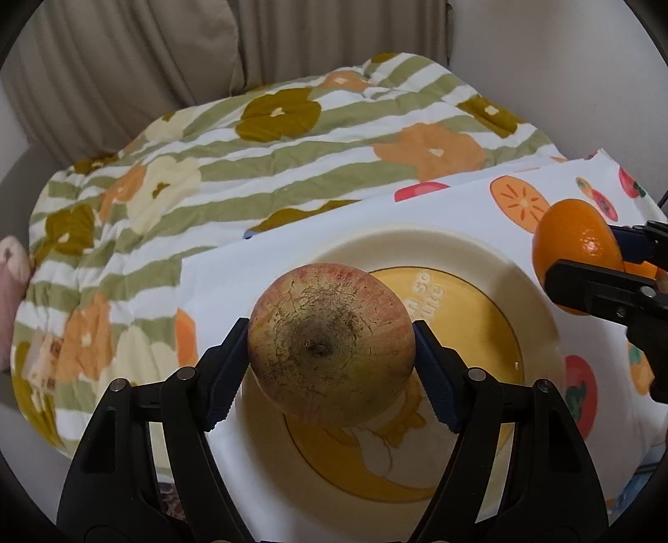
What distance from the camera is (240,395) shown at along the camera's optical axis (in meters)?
0.116

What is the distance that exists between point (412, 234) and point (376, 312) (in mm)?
91

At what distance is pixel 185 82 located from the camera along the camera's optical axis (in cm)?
72.8

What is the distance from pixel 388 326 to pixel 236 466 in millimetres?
137

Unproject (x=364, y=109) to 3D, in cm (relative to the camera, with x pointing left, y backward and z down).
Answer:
(-8.6, -61.1, -39.4)

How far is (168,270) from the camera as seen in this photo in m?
0.446

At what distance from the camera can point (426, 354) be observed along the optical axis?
0.291ft

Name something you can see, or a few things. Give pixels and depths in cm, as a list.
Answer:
- yellow-red apple (329, 342): 8.6 cm
- flowered quilt (208, 166): 56.2 cm

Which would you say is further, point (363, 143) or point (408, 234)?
point (363, 143)

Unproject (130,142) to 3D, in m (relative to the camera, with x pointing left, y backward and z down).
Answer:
(0.949, -0.843, -0.532)

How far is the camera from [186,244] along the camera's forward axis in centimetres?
47.4

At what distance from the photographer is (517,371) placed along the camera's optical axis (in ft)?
0.417

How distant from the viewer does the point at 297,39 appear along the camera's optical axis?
2.605 ft

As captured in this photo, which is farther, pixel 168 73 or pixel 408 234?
pixel 168 73

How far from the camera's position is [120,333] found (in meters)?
0.369

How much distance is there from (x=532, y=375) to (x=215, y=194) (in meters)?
0.618

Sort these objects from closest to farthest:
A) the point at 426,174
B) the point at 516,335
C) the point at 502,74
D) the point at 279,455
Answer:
the point at 279,455, the point at 516,335, the point at 426,174, the point at 502,74

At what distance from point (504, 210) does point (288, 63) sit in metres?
1.089
